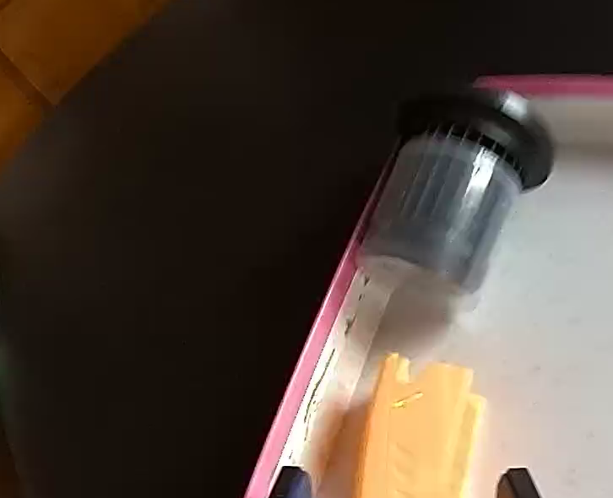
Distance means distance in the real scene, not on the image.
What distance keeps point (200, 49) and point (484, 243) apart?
1.269 ft

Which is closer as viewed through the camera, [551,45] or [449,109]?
[449,109]

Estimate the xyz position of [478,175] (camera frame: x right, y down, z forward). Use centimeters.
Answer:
(5.0, -2.3, 14.9)

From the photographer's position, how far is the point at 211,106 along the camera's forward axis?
14.08 inches

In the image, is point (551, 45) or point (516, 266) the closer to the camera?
point (516, 266)

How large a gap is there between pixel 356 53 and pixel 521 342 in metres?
0.227

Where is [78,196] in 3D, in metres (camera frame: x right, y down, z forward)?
(-0.185, -0.048, 0.391)

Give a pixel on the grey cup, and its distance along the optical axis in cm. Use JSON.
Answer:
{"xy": [448, 210], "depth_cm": 14.6}

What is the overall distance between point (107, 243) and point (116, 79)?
0.306m

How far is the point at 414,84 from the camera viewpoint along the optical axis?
0.260m

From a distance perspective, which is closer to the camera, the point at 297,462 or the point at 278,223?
the point at 297,462

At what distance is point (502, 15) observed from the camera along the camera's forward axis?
0.892 ft

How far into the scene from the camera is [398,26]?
0.310 meters

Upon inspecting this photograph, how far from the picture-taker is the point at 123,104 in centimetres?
46.8

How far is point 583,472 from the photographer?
114 millimetres

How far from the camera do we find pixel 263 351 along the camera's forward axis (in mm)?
198

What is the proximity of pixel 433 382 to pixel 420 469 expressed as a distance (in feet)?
0.081

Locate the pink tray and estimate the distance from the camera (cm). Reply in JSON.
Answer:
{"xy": [288, 430], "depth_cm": 14.8}

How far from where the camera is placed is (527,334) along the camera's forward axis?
14.6 cm
